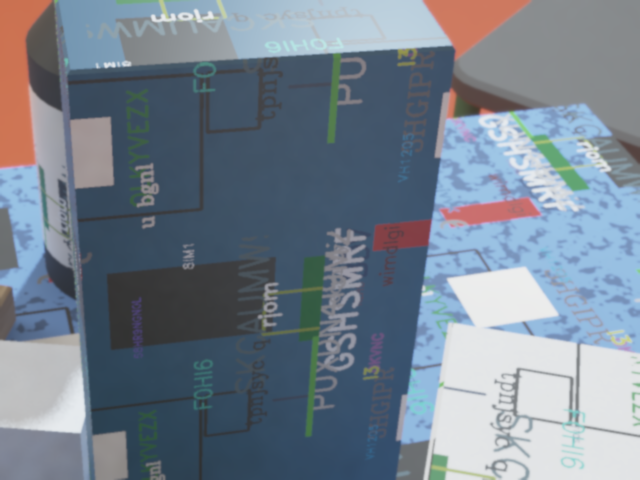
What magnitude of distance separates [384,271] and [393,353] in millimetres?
29

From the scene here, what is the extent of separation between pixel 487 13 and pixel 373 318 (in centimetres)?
214.9

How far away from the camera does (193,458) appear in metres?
0.336

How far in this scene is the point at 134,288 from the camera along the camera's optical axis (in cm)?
29.7

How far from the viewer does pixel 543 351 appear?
20.6 centimetres

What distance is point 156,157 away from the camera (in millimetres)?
276

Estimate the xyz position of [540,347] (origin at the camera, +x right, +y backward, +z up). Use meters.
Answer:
(0.037, -0.207, -0.018)

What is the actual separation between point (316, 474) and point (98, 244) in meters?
0.106

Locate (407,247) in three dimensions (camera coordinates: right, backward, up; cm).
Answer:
(2.2, -31.0, -0.2)

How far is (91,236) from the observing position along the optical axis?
0.285 meters

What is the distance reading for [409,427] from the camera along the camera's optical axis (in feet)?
1.426

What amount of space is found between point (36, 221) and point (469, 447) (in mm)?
363

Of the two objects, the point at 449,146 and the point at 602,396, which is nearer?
the point at 602,396

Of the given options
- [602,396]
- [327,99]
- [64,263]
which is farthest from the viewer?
[64,263]

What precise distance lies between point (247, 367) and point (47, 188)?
167 mm

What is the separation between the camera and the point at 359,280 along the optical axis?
0.313m

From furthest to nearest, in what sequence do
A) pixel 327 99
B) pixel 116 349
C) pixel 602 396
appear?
pixel 116 349
pixel 327 99
pixel 602 396

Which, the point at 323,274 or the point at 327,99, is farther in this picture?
the point at 323,274

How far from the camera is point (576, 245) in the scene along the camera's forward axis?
1.732ft

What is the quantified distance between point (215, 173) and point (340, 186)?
0.101ft

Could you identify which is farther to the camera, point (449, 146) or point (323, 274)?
point (449, 146)

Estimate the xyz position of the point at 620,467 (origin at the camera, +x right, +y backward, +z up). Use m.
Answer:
(0.045, -0.186, -0.034)

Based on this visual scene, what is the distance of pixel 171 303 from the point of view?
0.302 metres
